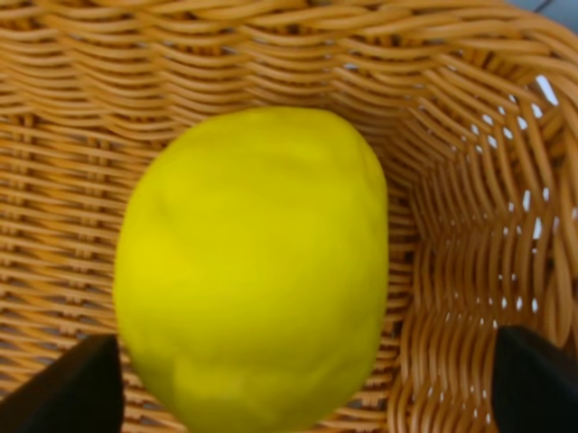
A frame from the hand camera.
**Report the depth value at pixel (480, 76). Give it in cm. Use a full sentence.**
In this image, the depth of pixel (480, 76) is roughly 15.1 cm.

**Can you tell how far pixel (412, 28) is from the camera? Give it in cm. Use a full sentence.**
Looking through the camera, pixel (412, 28) is about 13.9 cm away.

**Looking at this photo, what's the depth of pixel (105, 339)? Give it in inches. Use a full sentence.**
In this image, the depth of pixel (105, 339) is roughly 4.4 in.

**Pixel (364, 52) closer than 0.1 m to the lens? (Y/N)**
N.

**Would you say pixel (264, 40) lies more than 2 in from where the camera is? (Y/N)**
Y.

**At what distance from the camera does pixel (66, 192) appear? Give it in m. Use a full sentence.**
From the lens, pixel (66, 192) is about 0.199 m away.

